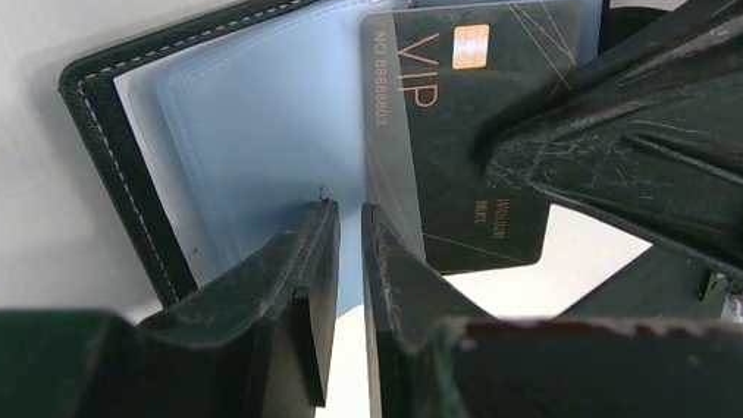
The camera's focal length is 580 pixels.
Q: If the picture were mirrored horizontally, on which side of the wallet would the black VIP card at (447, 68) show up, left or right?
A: left
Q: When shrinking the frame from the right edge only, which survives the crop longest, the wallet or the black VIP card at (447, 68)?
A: the wallet
